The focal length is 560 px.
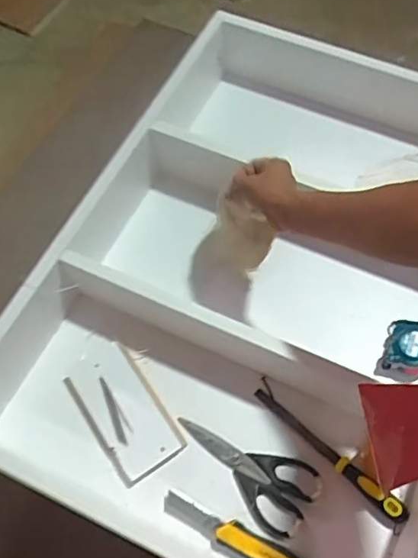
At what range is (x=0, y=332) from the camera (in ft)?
2.55

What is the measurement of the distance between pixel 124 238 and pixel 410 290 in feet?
1.47

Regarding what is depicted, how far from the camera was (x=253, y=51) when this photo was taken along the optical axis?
3.404 feet

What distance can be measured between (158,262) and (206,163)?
0.17m

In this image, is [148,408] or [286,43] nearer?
[148,408]

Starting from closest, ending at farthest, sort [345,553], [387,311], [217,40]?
[345,553] → [387,311] → [217,40]

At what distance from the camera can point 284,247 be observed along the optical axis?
802 millimetres

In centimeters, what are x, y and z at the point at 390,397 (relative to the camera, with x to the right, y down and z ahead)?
(19.2, 12.6, 58.3)

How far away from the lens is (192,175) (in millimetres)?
922

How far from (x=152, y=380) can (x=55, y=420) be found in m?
0.14

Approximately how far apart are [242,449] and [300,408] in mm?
100

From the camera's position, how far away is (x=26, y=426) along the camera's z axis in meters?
0.79

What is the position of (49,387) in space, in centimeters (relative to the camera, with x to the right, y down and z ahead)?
(-23.1, 15.8, 83.5)

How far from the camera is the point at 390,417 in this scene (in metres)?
0.57

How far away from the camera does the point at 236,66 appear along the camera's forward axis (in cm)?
102.6

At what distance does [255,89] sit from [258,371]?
0.60 m

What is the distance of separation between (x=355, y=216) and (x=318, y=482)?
379 mm

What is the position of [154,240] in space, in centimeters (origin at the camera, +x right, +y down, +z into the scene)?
(-8.7, -6.2, 91.8)

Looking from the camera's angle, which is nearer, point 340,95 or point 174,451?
point 174,451

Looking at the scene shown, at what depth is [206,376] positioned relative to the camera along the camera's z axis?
826mm

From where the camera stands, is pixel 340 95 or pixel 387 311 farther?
pixel 340 95

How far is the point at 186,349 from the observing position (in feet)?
2.80

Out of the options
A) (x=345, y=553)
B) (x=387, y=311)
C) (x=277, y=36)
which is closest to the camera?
(x=345, y=553)
